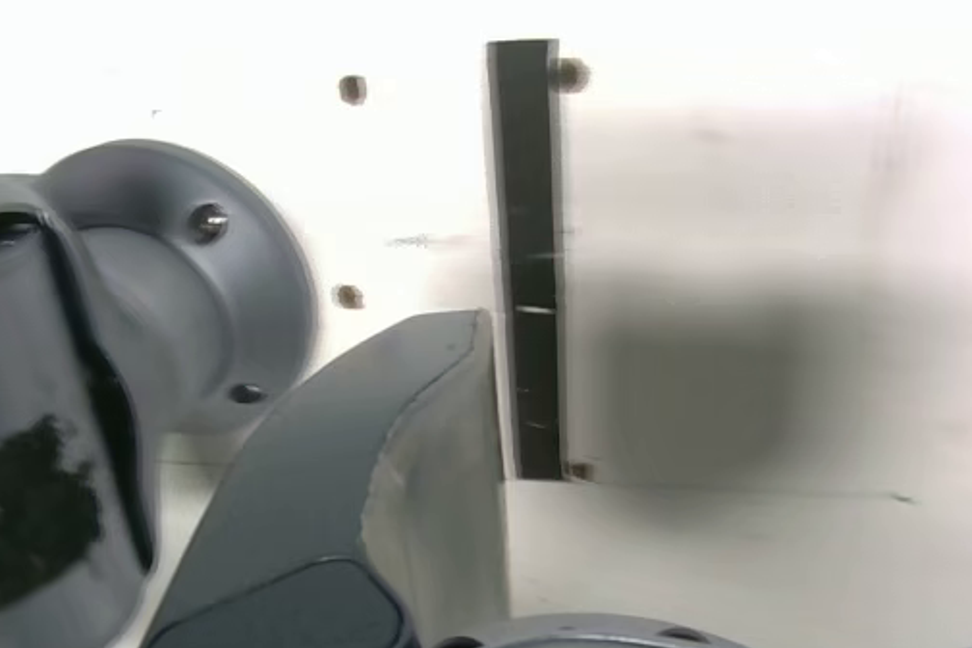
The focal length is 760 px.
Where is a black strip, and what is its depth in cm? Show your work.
Position in the image: (527, 253)
Edges: (525, 41), (531, 479)
Span in pixels = sqrt((531 - 525)^2 + (479 - 41)^2) = 438 px
True span: about 14.8 cm
Depth = focal length * true span / span in pixels = 760 * 14.8 / 438 = 25.7 cm
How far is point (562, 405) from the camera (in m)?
0.263
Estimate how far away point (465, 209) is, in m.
0.234
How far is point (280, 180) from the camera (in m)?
0.238
